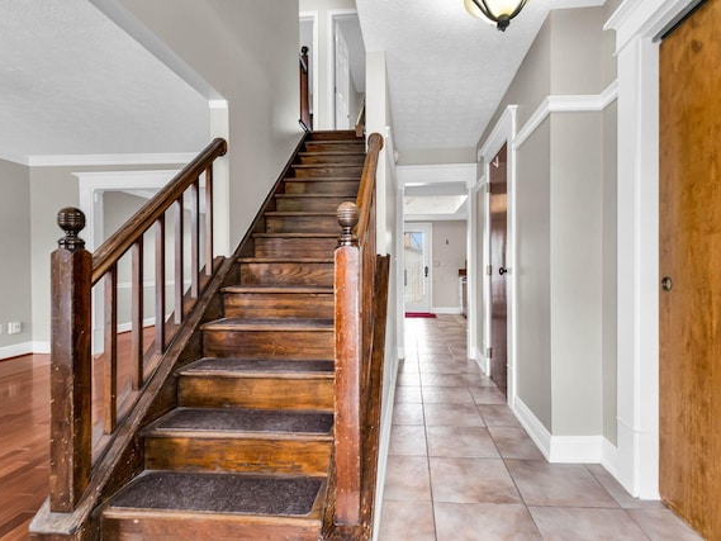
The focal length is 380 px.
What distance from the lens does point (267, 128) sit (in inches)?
116

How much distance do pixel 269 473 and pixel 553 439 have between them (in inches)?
59.0

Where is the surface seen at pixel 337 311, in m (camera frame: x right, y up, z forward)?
(-0.07, -0.13, 1.19)

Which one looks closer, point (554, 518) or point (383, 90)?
point (554, 518)

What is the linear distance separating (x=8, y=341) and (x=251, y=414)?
459 centimetres

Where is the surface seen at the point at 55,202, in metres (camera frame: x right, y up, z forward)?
(-3.71, 0.83, 4.86)

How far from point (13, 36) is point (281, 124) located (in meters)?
1.64

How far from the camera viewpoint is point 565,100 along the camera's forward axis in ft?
6.56

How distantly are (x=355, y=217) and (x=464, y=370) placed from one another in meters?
3.09

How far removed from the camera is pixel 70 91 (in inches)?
120

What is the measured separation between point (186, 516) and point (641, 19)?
8.67 ft

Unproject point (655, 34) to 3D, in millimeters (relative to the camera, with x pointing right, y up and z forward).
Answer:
(1305, 1040, 1634)

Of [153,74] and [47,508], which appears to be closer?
[47,508]

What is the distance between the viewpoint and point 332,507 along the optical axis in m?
1.22

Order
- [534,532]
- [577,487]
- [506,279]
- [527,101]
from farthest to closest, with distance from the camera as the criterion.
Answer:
1. [506,279]
2. [527,101]
3. [577,487]
4. [534,532]

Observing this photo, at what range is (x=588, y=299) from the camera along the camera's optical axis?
2.02 metres

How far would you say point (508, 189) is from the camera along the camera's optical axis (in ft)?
9.21

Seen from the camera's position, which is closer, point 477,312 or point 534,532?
point 534,532

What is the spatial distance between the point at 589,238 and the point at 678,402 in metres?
0.87

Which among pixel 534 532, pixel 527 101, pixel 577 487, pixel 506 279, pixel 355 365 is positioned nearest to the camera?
pixel 355 365

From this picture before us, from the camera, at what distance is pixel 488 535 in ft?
4.91

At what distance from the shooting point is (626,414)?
1.74 m

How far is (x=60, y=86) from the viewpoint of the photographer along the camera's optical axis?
2.97 m
